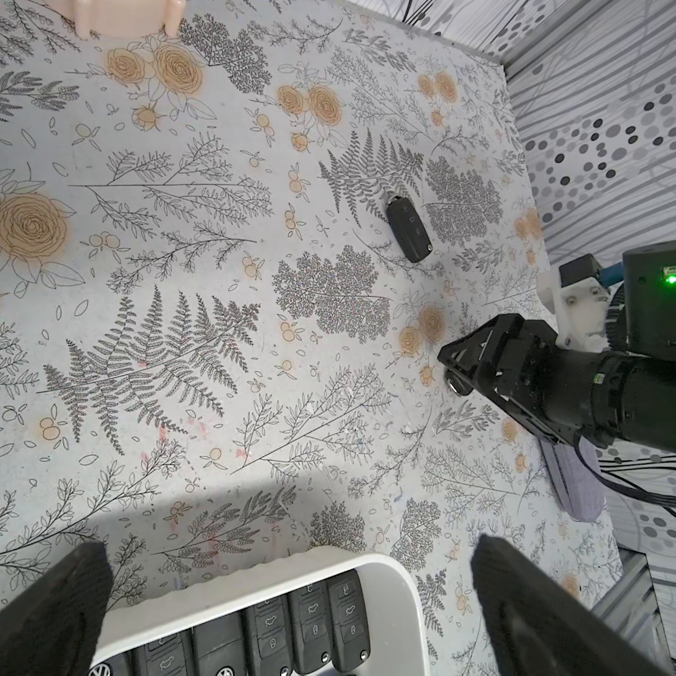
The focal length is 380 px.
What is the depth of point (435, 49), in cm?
49.7
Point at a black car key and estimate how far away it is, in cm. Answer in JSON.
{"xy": [265, 618], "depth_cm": 26.4}
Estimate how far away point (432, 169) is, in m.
0.457
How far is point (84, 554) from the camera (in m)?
0.086
